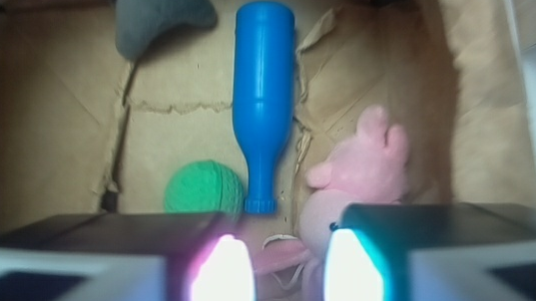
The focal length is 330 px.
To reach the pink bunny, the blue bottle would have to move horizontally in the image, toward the right.
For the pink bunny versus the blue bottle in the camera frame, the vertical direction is down.
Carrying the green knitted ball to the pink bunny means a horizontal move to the right in the frame.
